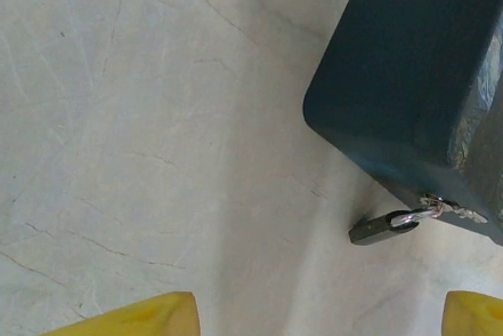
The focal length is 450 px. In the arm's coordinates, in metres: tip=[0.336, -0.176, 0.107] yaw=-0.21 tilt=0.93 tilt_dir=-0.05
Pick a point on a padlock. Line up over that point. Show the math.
Padlock: pixel (382, 228)
Where the gripper would land: (101, 206)
Offset right in the image ≈ 0.133 m
Offset up in the image ≈ -0.057 m
Image right, in the arm's axes = (cos(yaw), sin(yaw)) = (cos(-0.21), sin(-0.21)) = (0.978, -0.208)
Image up, in the arm's axes = (-sin(yaw), cos(yaw)) = (0.208, 0.978)
Move = offset right · image right + offset up · image up = 0.133 · (0.978, -0.208) + (-0.057) · (0.208, 0.978) = (0.118, -0.083) m
Goal = tip + move = (0.336, -0.176) + (0.118, -0.083) = (0.454, -0.259) m
Distance to move = √(0.118² + (-0.083)²) = 0.144 m
Lined up already (within 0.02 m)? 0.144 ≥ 0.02, so no
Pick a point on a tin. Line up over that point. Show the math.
Tin: pixel (436, 42)
Where the gripper would land: (101, 206)
Offset right in the image ≈ 0.113 m
Offset up in the image ≈ 0.045 m
Image right, in the arm's axes = (cos(yaw), sin(yaw)) = (cos(-0.21), sin(-0.21)) = (0.978, -0.208)
Image up, in the arm's axes = (-sin(yaw), cos(yaw)) = (0.208, 0.978)
Move = offset right · image right + offset up · image up = 0.113 · (0.978, -0.208) + 0.045 · (0.208, 0.978) = (0.120, 0.021) m
Goal = tip + move = (0.336, -0.176) + (0.120, 0.021) = (0.456, -0.155) m
Distance to move = √(0.120² + 0.021²) = 0.122 m
Lined up already (within 0.02 m)? 0.122 ≥ 0.02, so no
